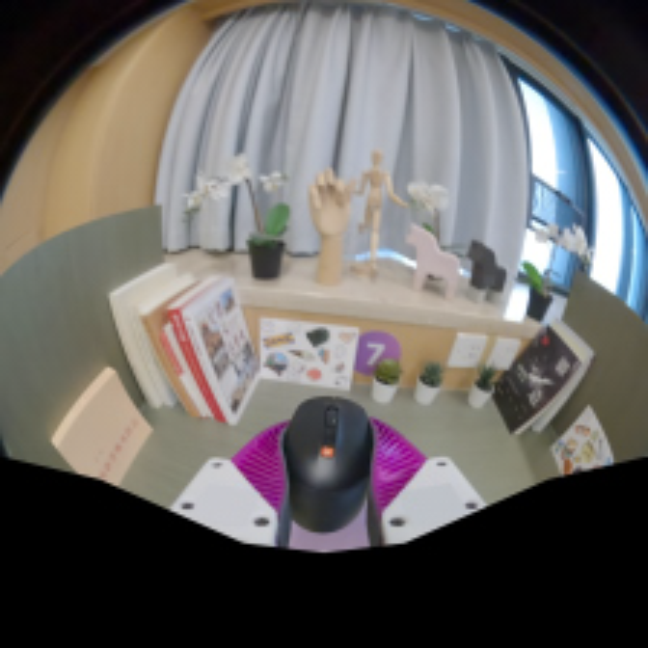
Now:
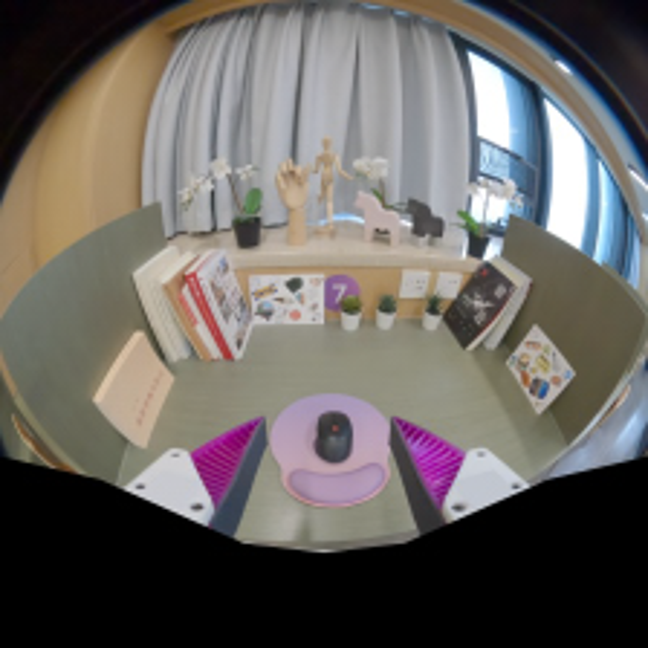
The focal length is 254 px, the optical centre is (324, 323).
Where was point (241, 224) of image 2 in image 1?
[258, 247]
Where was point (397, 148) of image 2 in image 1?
[455, 178]
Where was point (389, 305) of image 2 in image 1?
[434, 376]
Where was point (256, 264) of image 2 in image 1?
[271, 304]
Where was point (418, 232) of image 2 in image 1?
[476, 284]
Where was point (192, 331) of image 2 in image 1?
[175, 379]
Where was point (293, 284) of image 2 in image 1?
[316, 337]
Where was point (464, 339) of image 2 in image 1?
[512, 422]
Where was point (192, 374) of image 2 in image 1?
[173, 430]
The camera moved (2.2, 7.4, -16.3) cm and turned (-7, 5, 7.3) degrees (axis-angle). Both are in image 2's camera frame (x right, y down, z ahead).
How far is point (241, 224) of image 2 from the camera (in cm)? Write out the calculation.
Match in image 1: (258, 247)
Lens distortion: too large to triangulate
Estimated depth ≈ 64.4 cm
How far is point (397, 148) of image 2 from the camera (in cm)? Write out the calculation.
Match in image 1: (455, 178)
Lens distortion: too large to triangulate
Estimated depth ≈ 76.7 cm
